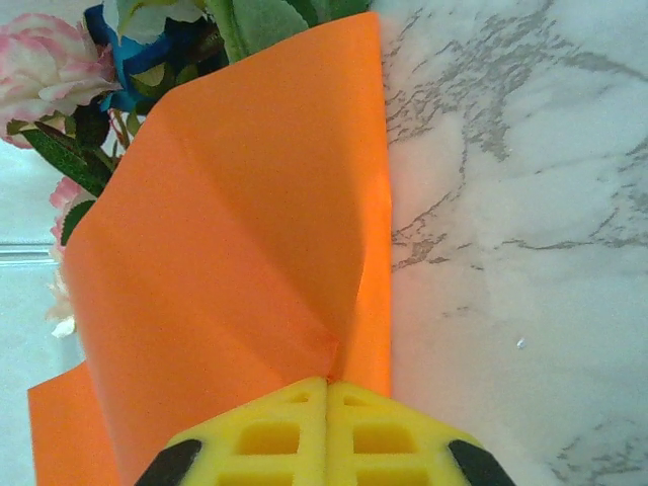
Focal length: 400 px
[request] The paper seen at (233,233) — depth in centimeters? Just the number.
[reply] 13.7
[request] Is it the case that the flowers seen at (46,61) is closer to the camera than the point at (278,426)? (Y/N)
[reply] N.
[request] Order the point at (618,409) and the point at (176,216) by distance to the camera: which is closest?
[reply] point at (618,409)
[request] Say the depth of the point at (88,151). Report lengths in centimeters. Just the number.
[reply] 18.4
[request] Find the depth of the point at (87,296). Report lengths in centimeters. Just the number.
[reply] 17.2
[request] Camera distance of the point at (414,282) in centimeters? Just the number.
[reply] 10.9
